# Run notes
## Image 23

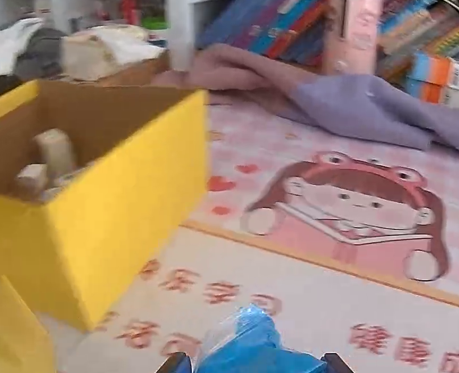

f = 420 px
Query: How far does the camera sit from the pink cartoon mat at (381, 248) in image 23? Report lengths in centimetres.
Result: 38.2
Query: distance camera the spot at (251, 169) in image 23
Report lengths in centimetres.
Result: 50.6
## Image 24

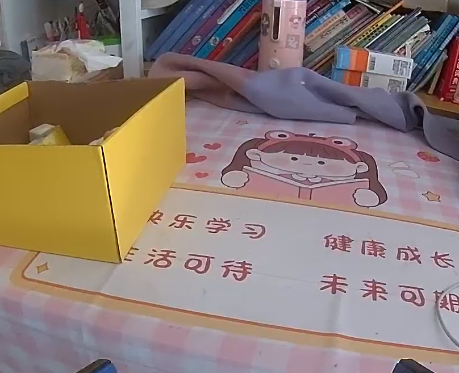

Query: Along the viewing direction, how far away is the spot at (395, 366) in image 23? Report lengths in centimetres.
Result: 26.9
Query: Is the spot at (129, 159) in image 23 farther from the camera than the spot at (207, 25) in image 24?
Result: No
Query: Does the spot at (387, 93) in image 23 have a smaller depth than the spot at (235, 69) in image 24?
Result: Yes
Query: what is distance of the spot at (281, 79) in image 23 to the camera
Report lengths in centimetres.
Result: 60.2
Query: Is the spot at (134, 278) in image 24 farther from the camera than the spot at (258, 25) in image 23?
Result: No
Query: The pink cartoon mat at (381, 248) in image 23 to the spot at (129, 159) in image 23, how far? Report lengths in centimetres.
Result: 24.2
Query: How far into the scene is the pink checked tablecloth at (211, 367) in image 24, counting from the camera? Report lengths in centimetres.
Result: 29.4
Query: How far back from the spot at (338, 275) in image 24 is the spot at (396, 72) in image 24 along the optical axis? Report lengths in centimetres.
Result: 37.2
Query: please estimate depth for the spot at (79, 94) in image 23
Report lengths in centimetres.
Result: 46.0
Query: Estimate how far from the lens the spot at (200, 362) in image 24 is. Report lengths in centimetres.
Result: 29.5
